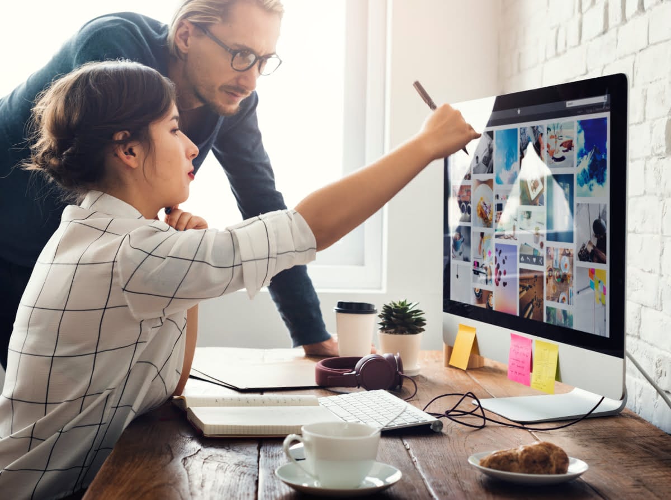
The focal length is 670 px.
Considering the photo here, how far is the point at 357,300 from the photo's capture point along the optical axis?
226cm

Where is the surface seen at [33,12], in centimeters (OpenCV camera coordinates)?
(-107, -84, 239)

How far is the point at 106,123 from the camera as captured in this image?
107 centimetres

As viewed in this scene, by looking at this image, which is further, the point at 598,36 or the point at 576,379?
the point at 598,36

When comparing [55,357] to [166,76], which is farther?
[166,76]

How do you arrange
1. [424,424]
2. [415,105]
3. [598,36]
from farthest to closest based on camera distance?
[415,105] → [598,36] → [424,424]

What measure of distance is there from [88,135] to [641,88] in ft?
3.41

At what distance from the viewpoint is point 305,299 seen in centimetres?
174

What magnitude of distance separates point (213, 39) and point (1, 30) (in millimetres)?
1248

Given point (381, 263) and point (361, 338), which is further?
point (381, 263)

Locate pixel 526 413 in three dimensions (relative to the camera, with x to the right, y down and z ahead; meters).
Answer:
(0.31, 0.27, 1.10)

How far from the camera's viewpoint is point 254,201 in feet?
6.11

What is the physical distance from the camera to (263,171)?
1.87 m

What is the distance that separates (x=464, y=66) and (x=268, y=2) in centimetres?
88

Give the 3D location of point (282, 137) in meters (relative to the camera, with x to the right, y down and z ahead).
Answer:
(-0.20, -0.42, 2.51)

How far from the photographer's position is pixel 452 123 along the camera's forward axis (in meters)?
1.11

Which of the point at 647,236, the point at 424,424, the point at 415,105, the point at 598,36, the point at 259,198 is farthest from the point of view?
the point at 415,105

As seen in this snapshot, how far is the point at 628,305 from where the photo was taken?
54.7 inches

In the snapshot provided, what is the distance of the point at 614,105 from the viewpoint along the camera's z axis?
0.99 meters

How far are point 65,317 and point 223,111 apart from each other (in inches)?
33.5

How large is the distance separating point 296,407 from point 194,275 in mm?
287

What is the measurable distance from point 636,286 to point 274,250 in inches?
31.4

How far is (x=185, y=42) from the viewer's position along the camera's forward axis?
159 cm
